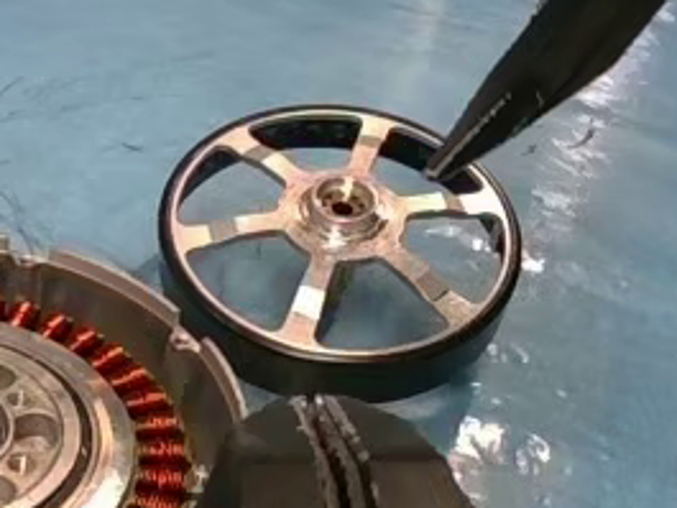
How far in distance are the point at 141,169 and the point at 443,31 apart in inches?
7.63

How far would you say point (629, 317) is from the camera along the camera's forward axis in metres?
0.28

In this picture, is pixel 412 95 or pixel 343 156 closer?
pixel 343 156

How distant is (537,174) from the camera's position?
34.5cm

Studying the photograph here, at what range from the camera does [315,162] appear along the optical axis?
271 millimetres

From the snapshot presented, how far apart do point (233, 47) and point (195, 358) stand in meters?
0.23

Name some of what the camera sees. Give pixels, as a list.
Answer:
- dark spoked metal ring (338, 254)

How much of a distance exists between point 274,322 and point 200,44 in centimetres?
17.9

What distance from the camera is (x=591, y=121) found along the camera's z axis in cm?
39.3

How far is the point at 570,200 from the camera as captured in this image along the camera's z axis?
0.33m

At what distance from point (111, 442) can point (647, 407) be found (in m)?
0.14

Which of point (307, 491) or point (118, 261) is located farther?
point (118, 261)

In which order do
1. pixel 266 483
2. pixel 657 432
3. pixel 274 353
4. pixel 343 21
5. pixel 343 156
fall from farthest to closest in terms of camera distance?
pixel 343 21
pixel 343 156
pixel 657 432
pixel 274 353
pixel 266 483

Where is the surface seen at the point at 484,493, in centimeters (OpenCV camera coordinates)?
(3.0, 5.0, 21.0)

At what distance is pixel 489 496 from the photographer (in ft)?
0.69

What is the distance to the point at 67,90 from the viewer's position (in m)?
0.33

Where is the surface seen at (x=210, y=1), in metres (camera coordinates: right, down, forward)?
(-0.054, -0.104, 0.428)

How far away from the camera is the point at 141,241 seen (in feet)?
0.85
